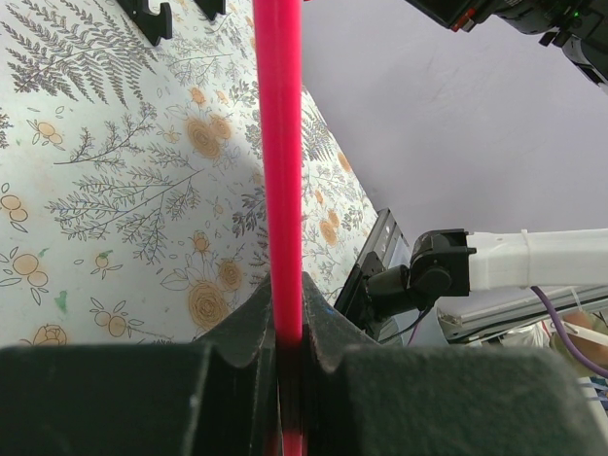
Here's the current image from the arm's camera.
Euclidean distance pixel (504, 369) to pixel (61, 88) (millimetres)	318
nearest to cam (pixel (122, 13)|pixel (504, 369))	pixel (504, 369)
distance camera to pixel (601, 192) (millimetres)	660
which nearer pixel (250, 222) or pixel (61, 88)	pixel (61, 88)
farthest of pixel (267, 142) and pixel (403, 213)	pixel (403, 213)
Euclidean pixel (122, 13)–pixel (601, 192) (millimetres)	761
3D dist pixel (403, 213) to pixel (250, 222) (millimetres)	474
